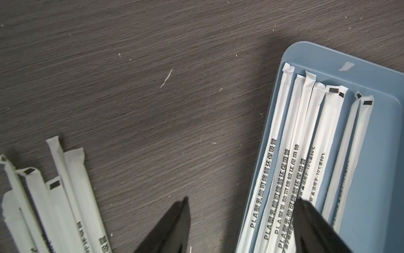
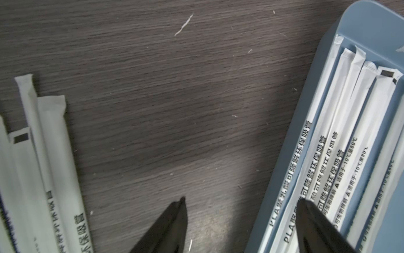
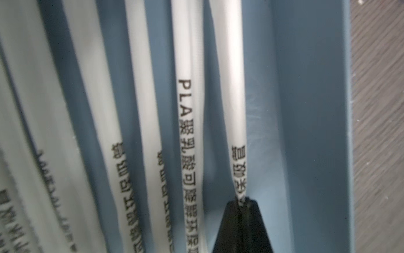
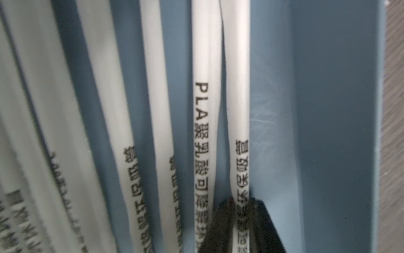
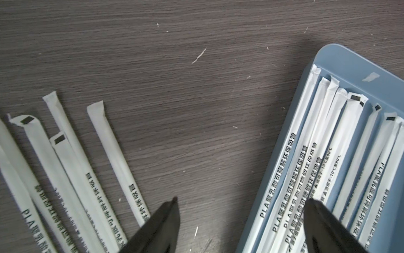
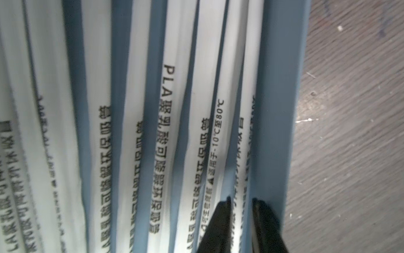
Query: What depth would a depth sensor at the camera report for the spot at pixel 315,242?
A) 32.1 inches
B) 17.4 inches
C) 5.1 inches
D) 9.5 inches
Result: C
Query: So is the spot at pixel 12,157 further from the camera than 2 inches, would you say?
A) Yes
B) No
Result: A
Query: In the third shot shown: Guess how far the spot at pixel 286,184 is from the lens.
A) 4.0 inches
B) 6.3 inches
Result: A
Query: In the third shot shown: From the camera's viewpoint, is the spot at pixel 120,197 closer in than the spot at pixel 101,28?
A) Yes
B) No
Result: B
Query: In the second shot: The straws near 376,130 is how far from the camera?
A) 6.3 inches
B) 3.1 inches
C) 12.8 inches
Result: A
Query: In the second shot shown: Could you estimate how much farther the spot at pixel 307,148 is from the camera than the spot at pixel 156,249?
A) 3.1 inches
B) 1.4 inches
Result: A
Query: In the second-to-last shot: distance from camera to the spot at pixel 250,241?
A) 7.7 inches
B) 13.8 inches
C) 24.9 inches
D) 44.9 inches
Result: A
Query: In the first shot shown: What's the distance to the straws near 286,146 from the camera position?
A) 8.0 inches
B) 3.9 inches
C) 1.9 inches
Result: A
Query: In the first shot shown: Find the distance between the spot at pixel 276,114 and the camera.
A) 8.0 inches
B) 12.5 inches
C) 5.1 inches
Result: A
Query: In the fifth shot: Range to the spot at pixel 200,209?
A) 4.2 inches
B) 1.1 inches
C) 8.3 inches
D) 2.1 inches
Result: C
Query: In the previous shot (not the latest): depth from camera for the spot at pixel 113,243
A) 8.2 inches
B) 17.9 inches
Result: A
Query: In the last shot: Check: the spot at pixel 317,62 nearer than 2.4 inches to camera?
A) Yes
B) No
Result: B
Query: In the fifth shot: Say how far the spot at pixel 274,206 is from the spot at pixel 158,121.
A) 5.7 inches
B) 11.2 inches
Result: A
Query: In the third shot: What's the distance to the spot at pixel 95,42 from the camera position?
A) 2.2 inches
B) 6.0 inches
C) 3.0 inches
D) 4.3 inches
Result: C
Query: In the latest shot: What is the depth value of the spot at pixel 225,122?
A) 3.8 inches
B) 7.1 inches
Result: A
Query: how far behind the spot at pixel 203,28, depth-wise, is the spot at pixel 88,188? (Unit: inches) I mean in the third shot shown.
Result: 0.8 inches
